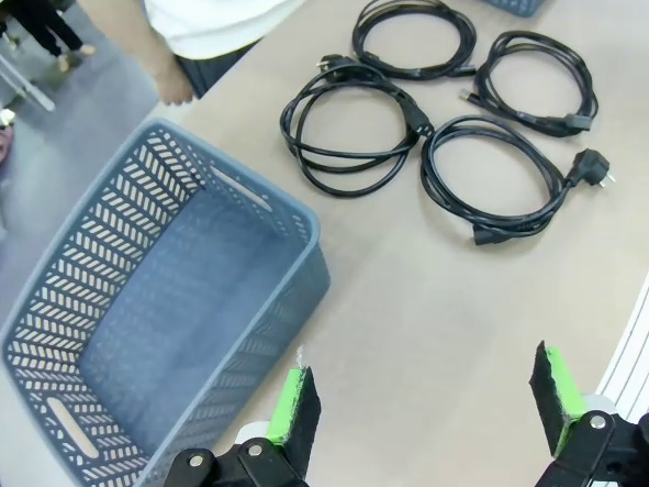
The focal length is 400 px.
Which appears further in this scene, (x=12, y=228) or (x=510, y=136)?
(x=12, y=228)

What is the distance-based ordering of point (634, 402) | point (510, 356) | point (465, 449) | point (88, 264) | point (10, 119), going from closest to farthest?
point (465, 449), point (510, 356), point (88, 264), point (634, 402), point (10, 119)

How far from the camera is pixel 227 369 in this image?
27.9 centimetres

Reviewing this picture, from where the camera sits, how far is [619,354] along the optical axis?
0.431 m

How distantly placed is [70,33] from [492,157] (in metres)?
2.992

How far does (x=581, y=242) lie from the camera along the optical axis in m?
0.365

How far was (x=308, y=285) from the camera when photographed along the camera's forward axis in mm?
328

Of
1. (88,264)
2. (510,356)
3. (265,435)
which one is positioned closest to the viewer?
(265,435)

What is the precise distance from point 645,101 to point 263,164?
53.6cm

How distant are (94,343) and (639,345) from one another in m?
0.729

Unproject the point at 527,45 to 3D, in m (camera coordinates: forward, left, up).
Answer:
(0.448, -0.274, 0.272)

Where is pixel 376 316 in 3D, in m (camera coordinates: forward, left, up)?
(0.381, -0.050, -0.070)

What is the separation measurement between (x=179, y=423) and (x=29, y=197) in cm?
236.4

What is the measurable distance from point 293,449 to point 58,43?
3218 mm

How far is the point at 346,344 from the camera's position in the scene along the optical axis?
376mm

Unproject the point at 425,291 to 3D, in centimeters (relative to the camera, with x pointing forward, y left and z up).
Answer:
(38.0, -9.9, -4.7)

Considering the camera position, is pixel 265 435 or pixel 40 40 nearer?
pixel 265 435

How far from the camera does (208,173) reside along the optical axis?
393 millimetres

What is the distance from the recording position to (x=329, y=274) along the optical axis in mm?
404

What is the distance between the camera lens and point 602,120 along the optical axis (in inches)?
16.01

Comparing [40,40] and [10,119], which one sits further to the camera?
[10,119]

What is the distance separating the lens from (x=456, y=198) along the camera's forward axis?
0.386 meters

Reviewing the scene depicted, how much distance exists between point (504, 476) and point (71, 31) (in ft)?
10.519
